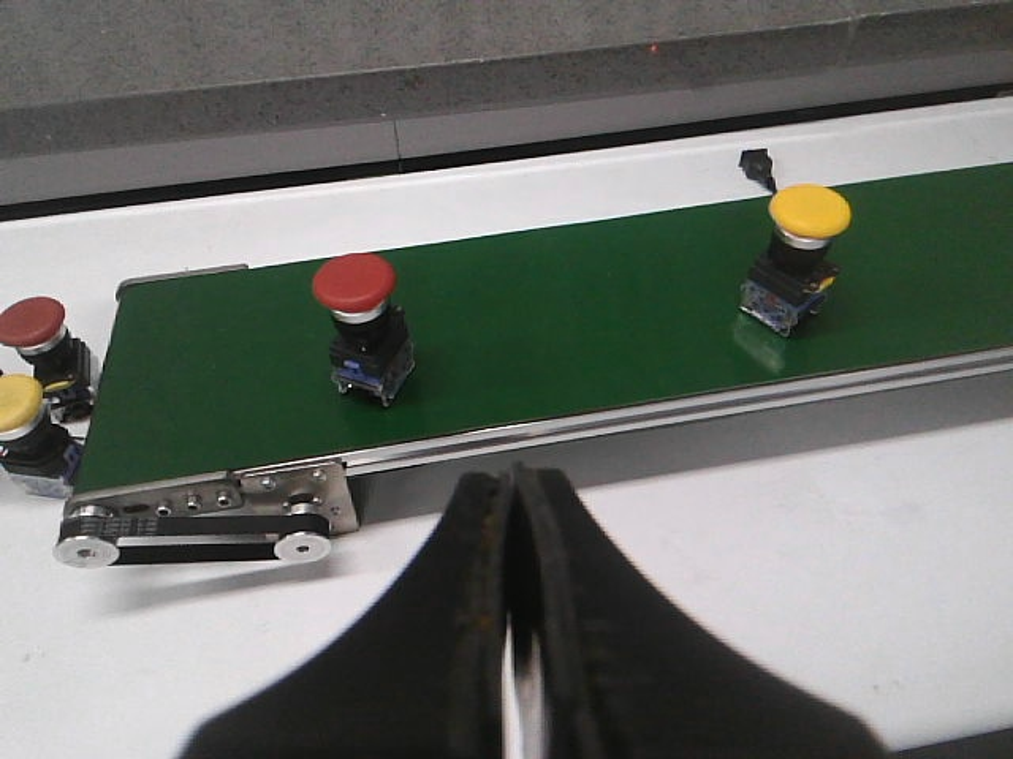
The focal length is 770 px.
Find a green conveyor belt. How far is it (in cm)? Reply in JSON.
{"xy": [554, 323], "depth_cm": 43.8}
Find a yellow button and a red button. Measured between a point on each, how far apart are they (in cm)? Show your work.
Yellow button: at (803, 209), depth ≈ 38.0 cm
Red button: at (353, 283), depth ≈ 35.2 cm
Gap across the image ≈ 21.7 cm
Depth gap = 38.0 - 35.2 = 2.8 cm
Straight-line distance = √(gap across the image² + depth gap²) = √(21.7² + 2.8²) = 21.9 cm
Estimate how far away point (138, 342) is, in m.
0.440
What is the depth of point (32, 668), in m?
0.387
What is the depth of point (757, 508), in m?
0.433
